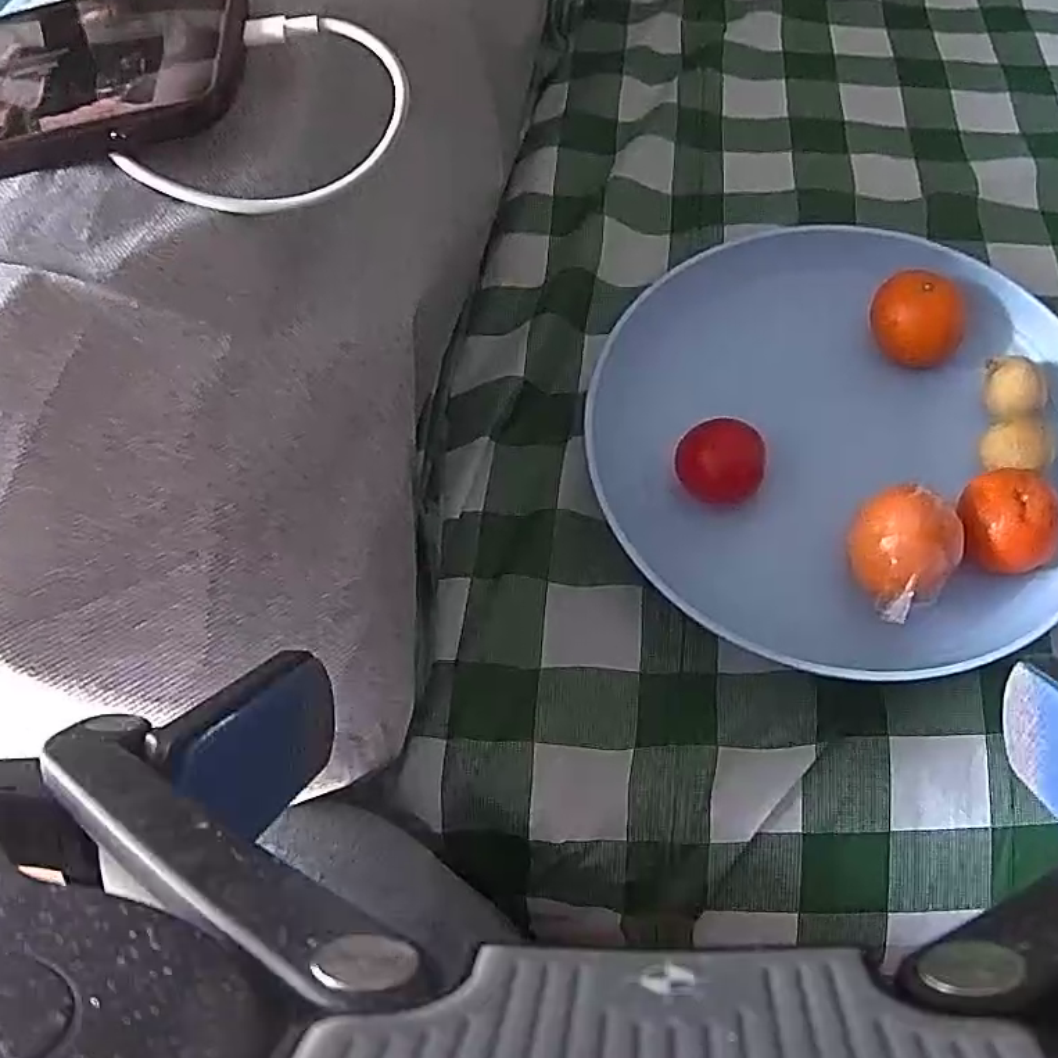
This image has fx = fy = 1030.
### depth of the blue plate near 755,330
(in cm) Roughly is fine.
around 40 cm

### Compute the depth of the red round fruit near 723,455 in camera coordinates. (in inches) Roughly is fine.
around 14 in

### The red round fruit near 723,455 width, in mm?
around 31 mm

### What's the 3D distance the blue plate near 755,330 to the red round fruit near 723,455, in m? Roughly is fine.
around 0.07 m

